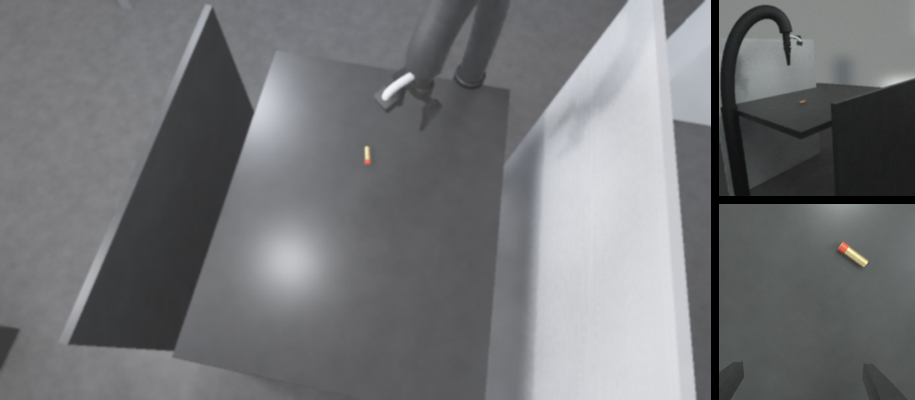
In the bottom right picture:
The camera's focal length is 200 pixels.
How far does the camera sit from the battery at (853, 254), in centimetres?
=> 30.4 cm.
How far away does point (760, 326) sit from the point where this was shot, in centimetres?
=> 34.9 cm.
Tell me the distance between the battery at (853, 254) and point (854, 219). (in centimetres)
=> 5.4 cm.
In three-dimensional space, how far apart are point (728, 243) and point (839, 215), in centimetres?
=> 18.0 cm.
